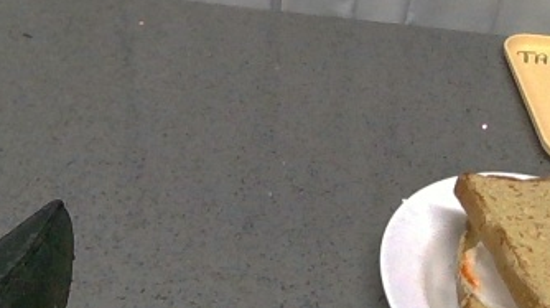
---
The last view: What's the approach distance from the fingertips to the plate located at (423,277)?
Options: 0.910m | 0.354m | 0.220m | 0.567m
0.220m
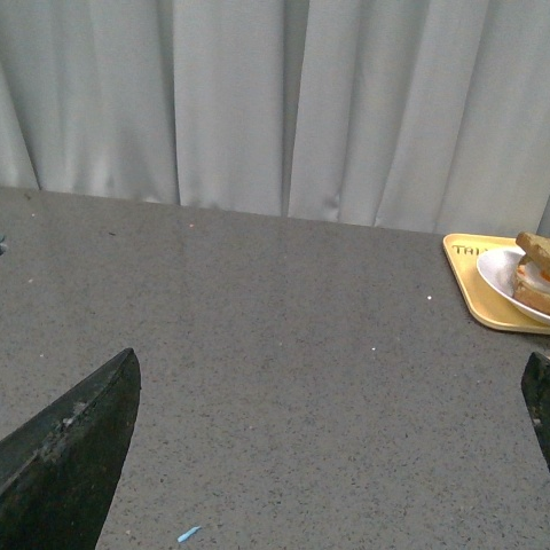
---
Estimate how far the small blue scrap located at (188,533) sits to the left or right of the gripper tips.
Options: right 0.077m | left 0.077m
left 0.077m
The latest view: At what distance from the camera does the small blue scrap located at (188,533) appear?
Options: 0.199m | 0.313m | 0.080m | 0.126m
0.313m
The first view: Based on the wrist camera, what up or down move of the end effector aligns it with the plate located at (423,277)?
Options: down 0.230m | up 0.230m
down 0.230m
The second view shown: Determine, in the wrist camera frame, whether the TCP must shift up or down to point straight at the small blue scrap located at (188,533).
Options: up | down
down
